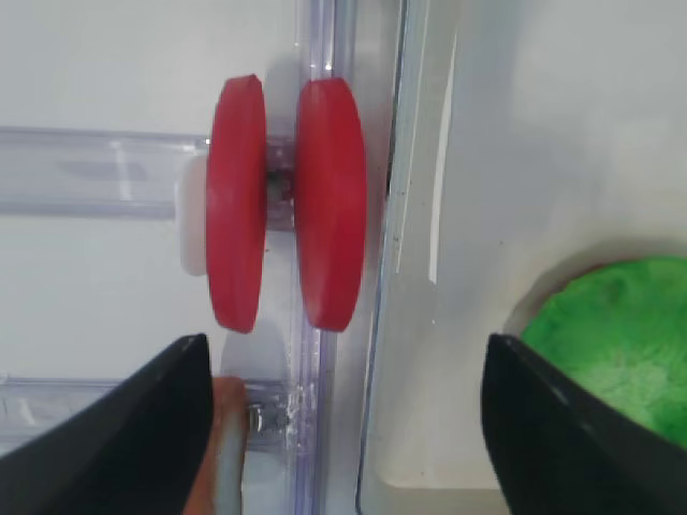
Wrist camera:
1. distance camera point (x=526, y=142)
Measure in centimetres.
21.4 centimeters
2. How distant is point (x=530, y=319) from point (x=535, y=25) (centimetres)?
12.6 centimeters
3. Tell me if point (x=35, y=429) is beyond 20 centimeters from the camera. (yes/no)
yes
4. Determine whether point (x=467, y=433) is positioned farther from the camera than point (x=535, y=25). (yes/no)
yes
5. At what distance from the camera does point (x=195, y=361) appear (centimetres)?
10.7 centimeters
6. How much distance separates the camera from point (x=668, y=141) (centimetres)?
21.4 centimeters
